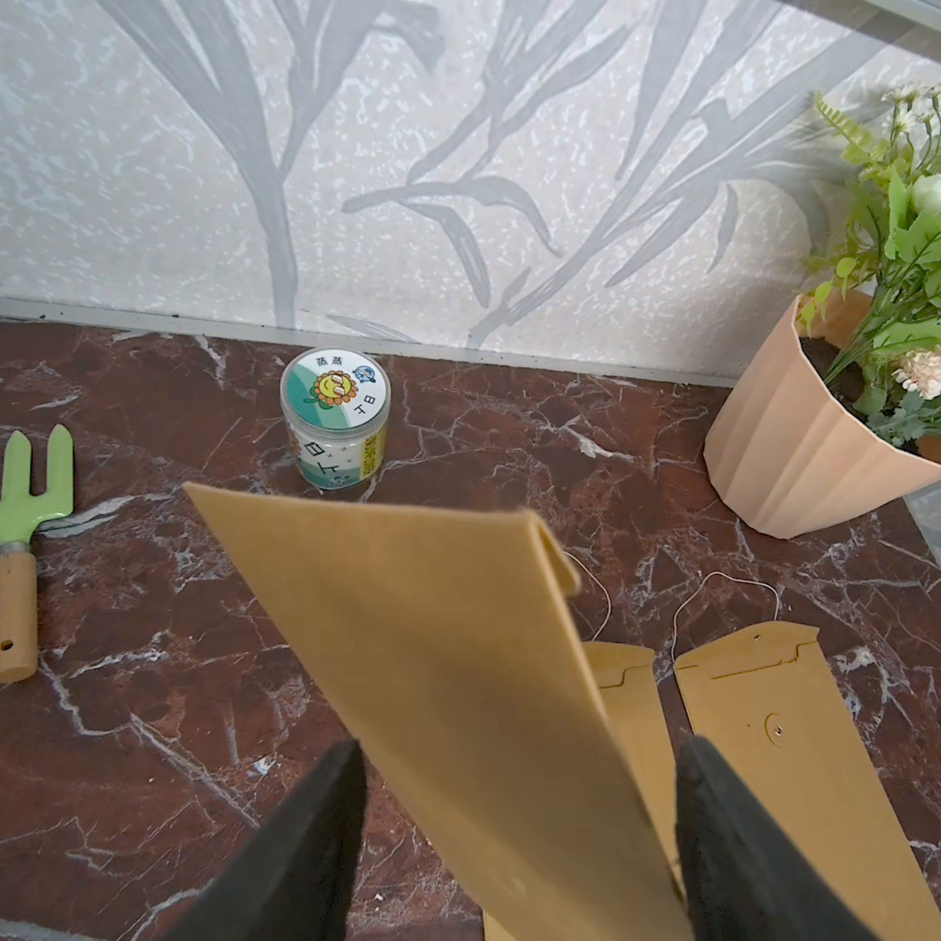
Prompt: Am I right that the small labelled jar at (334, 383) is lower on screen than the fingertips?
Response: No.

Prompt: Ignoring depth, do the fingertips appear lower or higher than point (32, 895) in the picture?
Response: In the picture, the fingertips appear higher than point (32, 895).

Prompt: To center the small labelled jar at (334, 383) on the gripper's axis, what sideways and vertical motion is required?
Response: In the gripper frame, pointing the fingers straight at the small labelled jar at (334, 383) calls for a shift of 14.6 cm to the left and 4.6 cm down.

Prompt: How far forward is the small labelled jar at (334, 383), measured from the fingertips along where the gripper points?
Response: That'd be 34.3 cm.

